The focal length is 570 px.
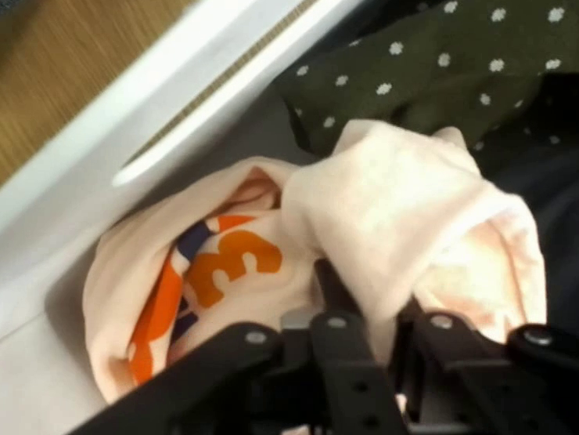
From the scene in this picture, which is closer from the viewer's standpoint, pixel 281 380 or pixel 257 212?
pixel 281 380

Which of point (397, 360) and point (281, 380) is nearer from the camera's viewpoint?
point (281, 380)

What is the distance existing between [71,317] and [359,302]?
15.3cm

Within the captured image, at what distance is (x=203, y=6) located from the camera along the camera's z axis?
97mm

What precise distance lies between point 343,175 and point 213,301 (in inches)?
2.31

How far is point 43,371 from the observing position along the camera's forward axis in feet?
0.701

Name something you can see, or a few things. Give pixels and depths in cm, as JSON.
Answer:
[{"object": "green dotted cloth", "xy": [501, 52], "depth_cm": 17.4}, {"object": "peach clothing", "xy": [375, 200], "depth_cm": 15.6}]

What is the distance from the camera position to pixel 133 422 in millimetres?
93

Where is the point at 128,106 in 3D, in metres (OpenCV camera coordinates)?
(-0.028, -0.020, 0.100)

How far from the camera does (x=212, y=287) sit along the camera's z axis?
18.1cm

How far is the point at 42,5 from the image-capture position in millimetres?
250

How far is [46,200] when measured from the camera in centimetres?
10.9

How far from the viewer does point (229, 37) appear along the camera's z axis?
10.7 centimetres

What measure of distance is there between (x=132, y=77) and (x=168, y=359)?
0.111 m

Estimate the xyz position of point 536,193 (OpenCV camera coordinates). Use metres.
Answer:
(0.083, -0.008, 0.199)

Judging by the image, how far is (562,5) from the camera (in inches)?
6.47

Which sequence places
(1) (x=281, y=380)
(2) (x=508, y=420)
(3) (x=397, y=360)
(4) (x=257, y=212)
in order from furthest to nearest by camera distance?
(4) (x=257, y=212) → (3) (x=397, y=360) → (1) (x=281, y=380) → (2) (x=508, y=420)

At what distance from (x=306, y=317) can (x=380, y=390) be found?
46 millimetres
